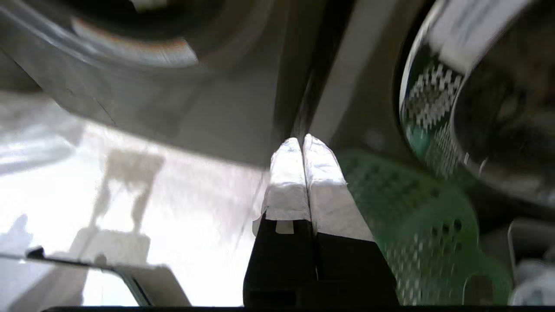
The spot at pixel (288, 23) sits three hundred sixty-four millimetres from the camera.
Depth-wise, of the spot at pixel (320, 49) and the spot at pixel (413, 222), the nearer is the spot at pixel (320, 49).
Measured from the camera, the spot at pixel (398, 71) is three hundred forty-three millimetres away.
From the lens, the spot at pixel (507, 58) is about two hundred eighty-four millimetres away.
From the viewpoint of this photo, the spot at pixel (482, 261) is four hundred twenty-four millimetres away.
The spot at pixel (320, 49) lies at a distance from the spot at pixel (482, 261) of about four hundred seven millimetres.
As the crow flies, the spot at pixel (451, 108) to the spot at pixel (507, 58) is eighty-one millimetres.
